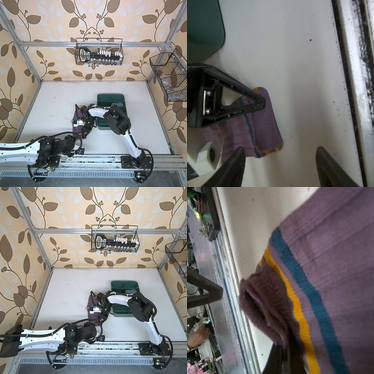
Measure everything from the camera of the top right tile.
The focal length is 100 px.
(1) How much more must the gripper move forward for its fingers to be level with the green divided tray @ [196, 24] (centimeters)?
Solution: 11.6
(2) Which way, up or down in the wrist camera picture, should the jaws move so they point straight at the green divided tray @ [196, 24]?
Solution: up
(3) To grab the green divided tray @ [196, 24], do I steer left or right?
Solution: left
